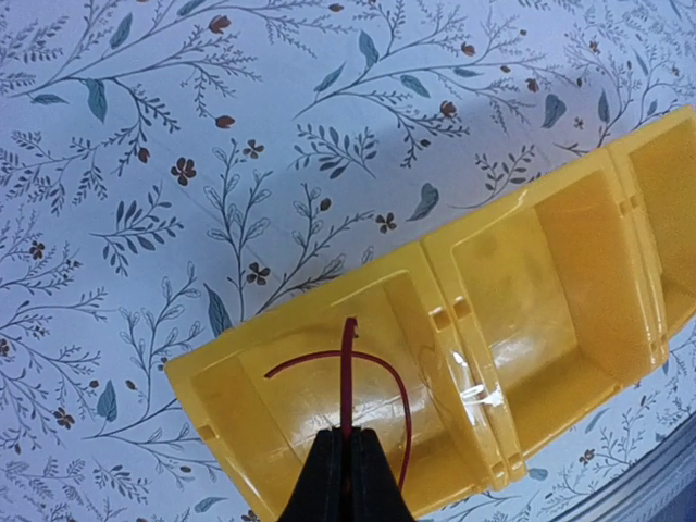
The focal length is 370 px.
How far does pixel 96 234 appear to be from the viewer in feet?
0.675

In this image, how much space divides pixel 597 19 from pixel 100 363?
0.497 m

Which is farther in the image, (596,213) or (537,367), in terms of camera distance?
(537,367)

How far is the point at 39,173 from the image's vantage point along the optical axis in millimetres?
199

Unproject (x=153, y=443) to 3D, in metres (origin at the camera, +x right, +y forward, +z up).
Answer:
(-0.134, 0.214, -0.131)

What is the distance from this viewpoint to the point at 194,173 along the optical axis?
0.212 metres

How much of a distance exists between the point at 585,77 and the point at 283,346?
31.1 centimetres

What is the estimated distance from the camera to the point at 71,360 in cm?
20.6

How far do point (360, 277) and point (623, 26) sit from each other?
0.367 metres

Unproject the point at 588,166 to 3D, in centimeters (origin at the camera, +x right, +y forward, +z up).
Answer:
(12.3, 15.6, 4.5)

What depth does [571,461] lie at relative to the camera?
0.819 ft

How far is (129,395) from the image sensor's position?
0.211 meters

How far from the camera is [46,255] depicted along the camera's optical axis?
7.94 inches

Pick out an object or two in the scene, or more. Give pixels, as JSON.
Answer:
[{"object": "red cable", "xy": [348, 364]}]

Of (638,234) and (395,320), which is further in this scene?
(395,320)

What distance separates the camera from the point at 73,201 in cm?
20.3

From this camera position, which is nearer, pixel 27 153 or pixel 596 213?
pixel 596 213

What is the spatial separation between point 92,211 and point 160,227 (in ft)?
0.174
